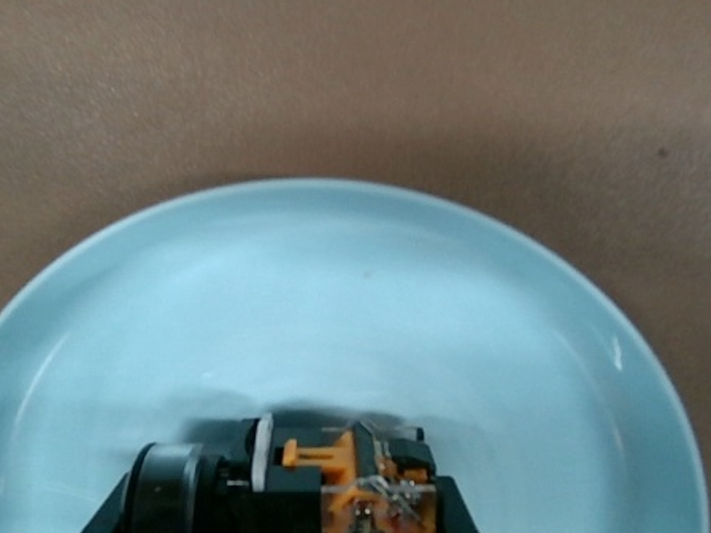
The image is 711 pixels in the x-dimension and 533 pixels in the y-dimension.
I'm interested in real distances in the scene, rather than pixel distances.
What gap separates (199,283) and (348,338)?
0.126 ft

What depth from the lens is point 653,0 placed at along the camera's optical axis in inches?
5.58

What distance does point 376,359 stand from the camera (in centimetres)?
15.1

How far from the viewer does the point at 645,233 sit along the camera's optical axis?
5.96 inches

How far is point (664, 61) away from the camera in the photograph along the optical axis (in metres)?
0.14

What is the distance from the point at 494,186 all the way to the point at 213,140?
0.07 metres

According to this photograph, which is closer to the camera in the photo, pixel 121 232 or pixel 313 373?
pixel 121 232

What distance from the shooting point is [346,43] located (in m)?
0.14

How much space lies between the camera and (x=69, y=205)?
5.82 inches

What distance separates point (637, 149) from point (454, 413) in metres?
0.08

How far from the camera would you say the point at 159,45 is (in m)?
0.14

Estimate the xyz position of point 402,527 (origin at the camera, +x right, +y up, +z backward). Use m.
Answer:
(0.010, -0.054, -0.126)

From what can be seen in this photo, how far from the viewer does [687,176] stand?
0.489 feet

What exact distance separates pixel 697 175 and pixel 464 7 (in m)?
0.07

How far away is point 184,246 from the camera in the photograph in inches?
5.53

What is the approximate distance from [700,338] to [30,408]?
0.554 ft

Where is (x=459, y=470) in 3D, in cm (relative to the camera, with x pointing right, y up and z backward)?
(2.7, -5.2, -15.7)

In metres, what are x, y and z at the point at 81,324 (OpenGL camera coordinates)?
(-0.066, -0.014, -0.145)
